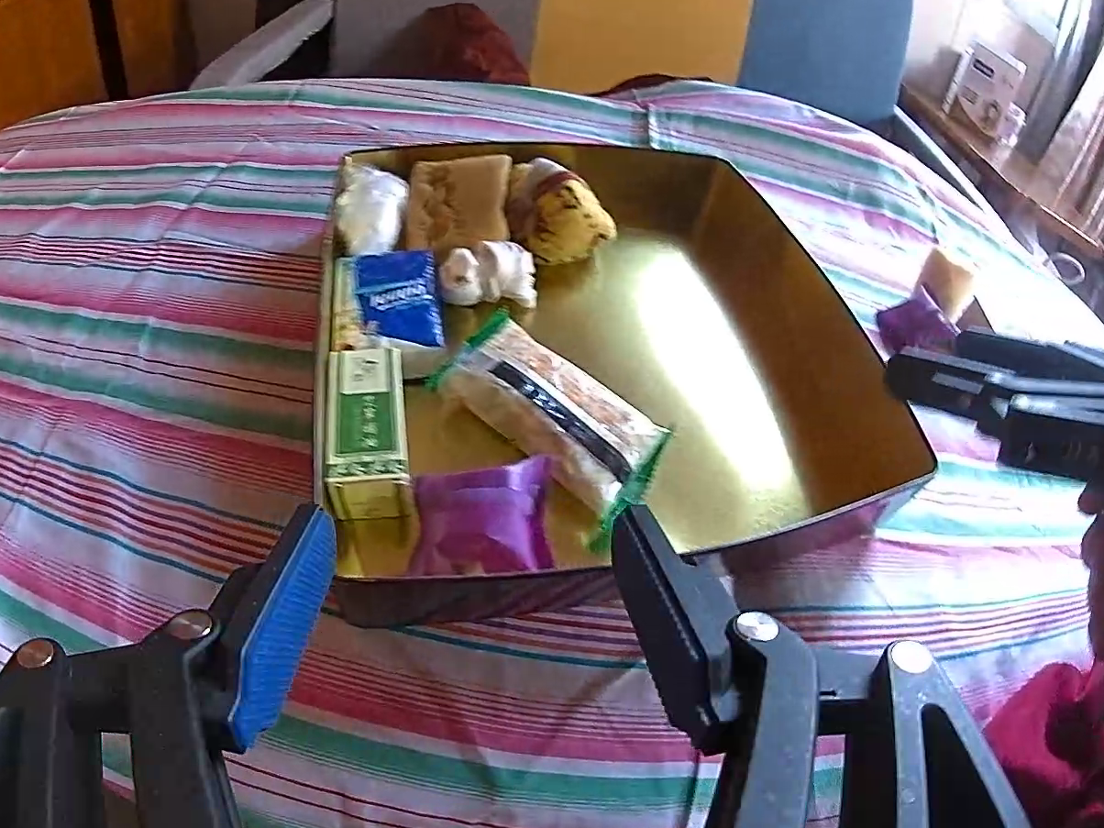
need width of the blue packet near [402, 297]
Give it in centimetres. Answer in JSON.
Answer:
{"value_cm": 4.4}
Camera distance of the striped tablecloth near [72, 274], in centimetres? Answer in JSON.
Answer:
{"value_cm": 33.1}
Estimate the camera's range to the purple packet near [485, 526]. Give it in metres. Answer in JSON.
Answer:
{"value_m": 0.194}
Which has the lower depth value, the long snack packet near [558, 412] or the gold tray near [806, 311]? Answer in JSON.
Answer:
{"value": "long snack packet"}
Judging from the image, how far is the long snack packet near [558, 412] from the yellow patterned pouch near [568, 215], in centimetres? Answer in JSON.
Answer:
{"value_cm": 12.4}
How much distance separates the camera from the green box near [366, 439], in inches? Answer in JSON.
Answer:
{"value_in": 8.7}
